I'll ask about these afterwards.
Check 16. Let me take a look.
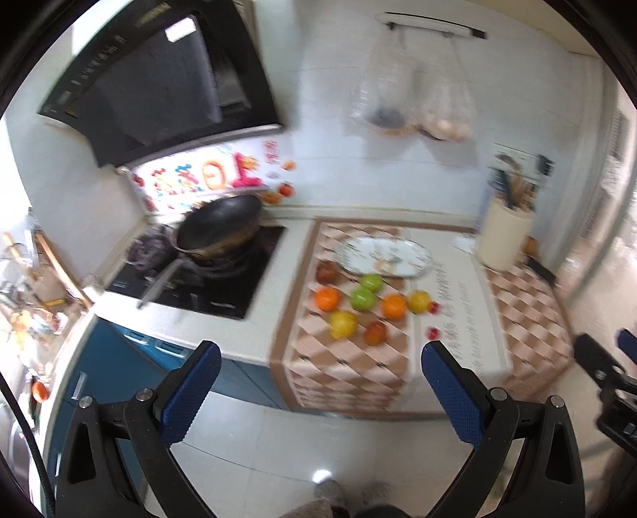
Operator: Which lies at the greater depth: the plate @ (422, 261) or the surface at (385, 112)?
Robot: plate @ (422, 261)
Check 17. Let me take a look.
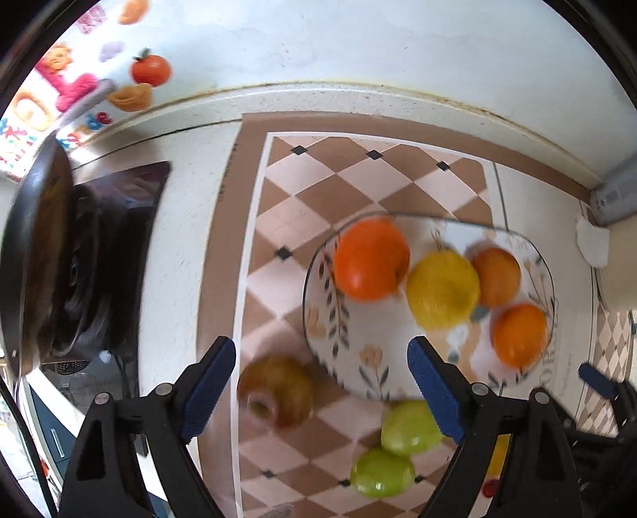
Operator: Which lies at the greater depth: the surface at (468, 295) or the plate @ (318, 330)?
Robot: plate @ (318, 330)
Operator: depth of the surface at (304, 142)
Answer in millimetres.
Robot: 255
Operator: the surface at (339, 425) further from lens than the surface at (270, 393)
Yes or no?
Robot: yes
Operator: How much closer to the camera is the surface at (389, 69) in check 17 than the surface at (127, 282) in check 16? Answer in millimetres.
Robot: 601
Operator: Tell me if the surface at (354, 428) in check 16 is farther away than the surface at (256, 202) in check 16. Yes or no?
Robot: yes
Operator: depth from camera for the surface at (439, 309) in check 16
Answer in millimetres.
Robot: 565
